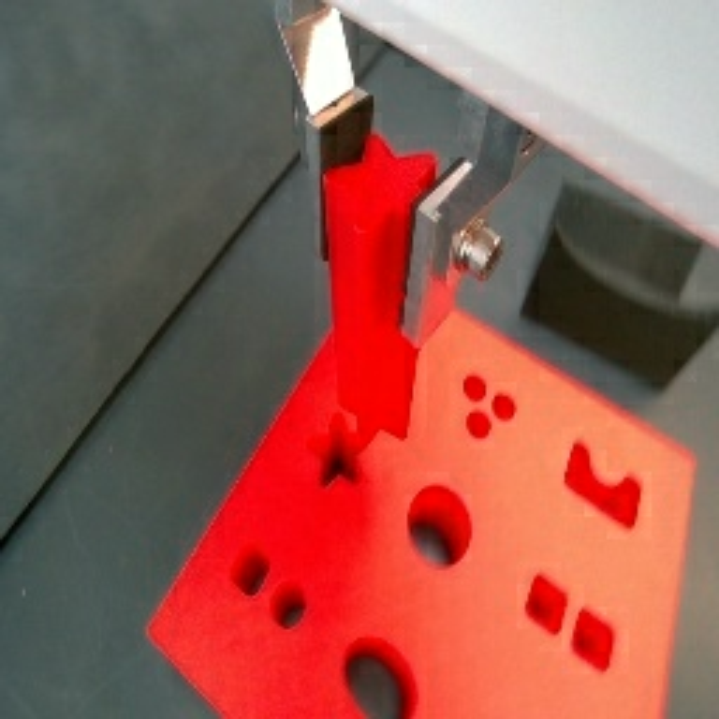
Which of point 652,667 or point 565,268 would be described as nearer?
point 652,667

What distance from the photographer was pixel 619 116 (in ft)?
0.201

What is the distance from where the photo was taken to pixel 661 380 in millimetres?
338

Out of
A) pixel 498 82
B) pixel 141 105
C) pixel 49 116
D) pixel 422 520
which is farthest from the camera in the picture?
pixel 141 105

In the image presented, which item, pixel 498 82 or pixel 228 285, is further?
pixel 228 285

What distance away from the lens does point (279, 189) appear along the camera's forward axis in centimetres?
43.0

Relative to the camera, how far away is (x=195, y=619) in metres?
0.221

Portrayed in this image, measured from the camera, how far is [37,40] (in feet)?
0.980

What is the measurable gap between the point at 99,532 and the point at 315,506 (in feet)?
0.498

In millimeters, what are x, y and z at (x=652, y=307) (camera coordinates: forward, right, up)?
(307, 213, 29)

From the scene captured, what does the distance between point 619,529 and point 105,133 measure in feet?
1.306

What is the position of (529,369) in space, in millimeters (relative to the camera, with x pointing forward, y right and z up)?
(290, 118, -3)

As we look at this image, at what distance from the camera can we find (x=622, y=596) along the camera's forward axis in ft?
0.756

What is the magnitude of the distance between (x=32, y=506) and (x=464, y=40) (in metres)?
0.339

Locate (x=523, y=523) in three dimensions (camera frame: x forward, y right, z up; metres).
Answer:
(0.246, 0.097, -0.068)

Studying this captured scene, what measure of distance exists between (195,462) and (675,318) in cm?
34.4

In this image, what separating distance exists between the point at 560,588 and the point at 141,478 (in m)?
0.267

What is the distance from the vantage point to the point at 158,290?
0.349m

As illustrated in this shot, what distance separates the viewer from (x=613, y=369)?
353 millimetres

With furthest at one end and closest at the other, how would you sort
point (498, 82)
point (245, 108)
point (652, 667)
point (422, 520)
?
point (245, 108) → point (422, 520) → point (652, 667) → point (498, 82)

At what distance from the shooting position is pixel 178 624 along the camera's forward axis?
21.9 centimetres
